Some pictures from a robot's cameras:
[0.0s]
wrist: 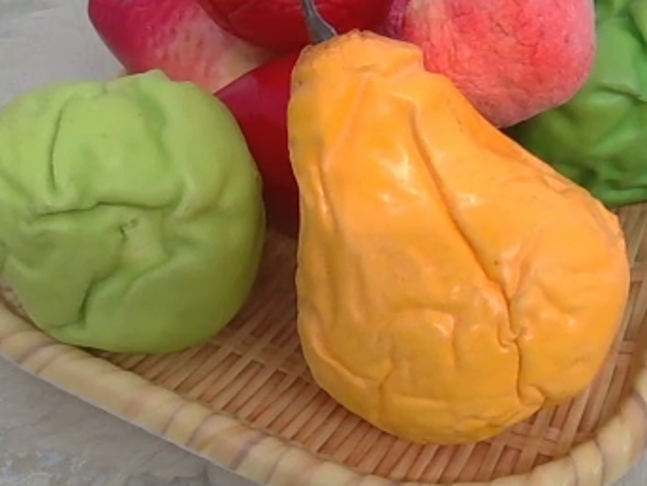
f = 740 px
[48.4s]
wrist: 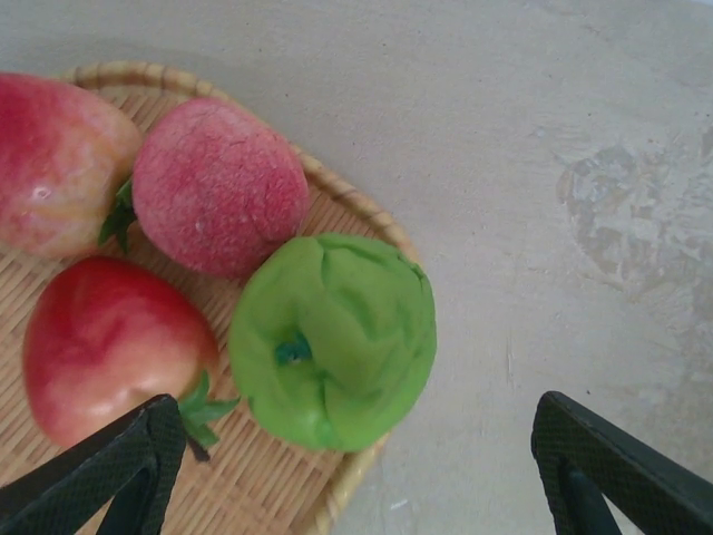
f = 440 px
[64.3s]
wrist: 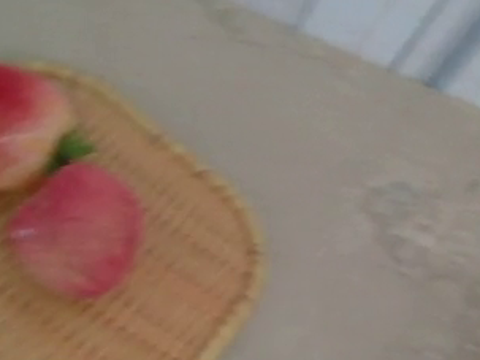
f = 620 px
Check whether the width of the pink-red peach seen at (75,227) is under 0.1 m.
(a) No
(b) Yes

(b)

